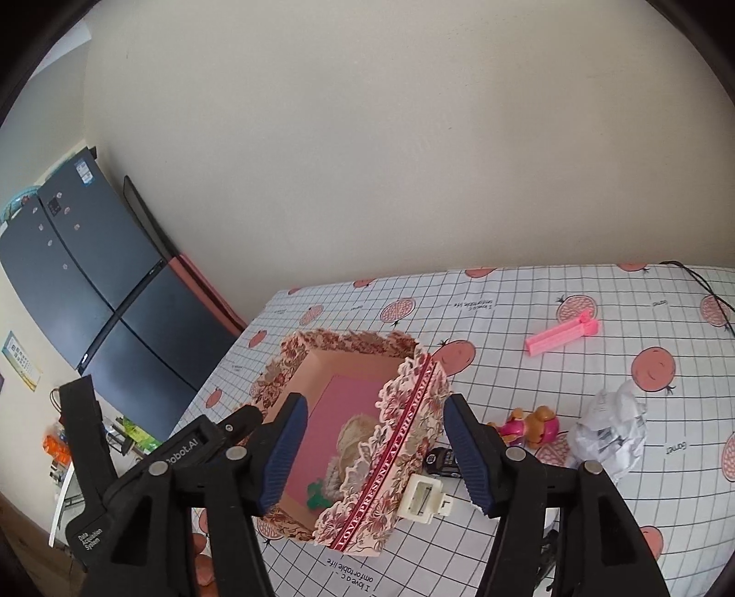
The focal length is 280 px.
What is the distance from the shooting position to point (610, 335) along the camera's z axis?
0.271 m

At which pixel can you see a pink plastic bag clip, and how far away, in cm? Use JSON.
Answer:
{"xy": [563, 337], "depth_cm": 30.0}

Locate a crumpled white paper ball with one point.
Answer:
(607, 432)

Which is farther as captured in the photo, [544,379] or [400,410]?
[544,379]

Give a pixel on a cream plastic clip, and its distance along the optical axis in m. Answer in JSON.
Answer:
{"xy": [425, 498], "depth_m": 0.245}

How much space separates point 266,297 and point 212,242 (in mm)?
368

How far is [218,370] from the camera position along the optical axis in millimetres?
770

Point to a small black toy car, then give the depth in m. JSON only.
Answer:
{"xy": [443, 459], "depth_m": 0.268}

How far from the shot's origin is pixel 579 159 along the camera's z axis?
0.297 meters

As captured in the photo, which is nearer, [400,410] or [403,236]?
[400,410]

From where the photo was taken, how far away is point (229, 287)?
4.523 ft

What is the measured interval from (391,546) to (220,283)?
1.529 meters

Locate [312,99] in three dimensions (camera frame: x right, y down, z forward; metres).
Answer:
(-0.123, -0.452, 0.427)

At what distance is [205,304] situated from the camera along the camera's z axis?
147.9 centimetres

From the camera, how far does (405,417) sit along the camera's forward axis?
26.4 centimetres

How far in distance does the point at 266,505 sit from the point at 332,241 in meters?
0.730

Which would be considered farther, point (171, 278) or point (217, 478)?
point (171, 278)

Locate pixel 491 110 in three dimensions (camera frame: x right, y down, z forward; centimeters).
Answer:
(18.5, -33.3, 31.8)

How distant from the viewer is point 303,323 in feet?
2.267

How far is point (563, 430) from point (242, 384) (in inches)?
25.93

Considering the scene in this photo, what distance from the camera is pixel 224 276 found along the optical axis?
129.8 cm
